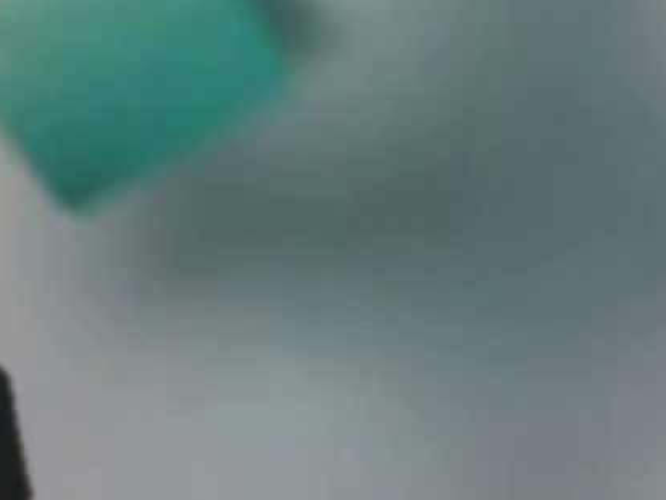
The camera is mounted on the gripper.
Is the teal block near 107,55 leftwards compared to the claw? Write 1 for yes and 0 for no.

1

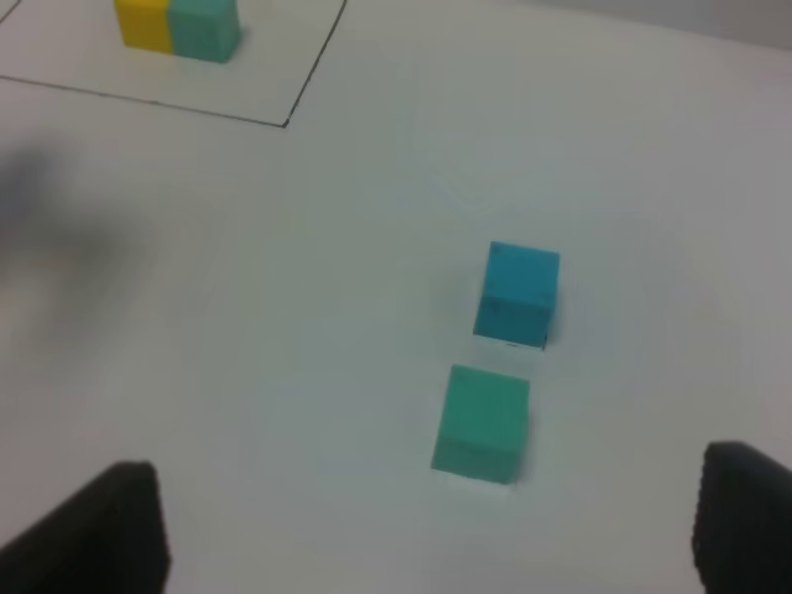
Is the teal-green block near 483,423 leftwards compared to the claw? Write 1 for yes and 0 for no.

0

